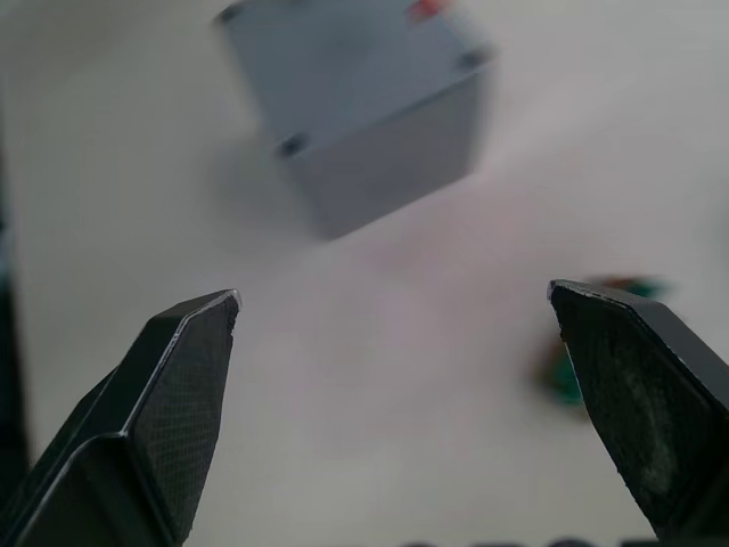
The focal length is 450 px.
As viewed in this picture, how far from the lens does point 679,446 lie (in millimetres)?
62

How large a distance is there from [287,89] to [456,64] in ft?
0.185

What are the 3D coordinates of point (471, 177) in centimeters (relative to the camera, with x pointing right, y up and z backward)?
(4.6, 4.0, -19.0)

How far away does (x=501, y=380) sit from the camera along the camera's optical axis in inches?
6.02

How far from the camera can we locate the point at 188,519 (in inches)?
2.76

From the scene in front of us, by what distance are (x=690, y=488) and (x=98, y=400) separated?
3.22 inches

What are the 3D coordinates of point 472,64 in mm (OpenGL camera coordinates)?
(35, 67, -143)

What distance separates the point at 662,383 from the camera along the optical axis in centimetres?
6.5

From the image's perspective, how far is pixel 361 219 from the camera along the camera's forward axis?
0.615 ft

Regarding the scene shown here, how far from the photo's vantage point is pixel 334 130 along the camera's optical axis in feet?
0.462

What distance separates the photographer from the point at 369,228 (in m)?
0.192

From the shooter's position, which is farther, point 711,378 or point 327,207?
point 327,207

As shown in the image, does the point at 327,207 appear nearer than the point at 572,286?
No

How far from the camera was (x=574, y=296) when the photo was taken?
0.091 m

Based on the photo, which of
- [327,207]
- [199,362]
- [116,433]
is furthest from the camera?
[327,207]

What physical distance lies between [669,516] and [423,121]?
0.405ft

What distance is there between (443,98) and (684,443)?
0.117 meters

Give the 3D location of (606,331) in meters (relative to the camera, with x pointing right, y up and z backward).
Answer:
(0.043, -0.011, -0.079)

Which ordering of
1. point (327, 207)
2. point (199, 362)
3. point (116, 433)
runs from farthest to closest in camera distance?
point (327, 207), point (199, 362), point (116, 433)

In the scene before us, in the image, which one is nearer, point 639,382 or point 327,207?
point 639,382

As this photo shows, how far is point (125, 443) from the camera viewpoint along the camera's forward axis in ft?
0.183
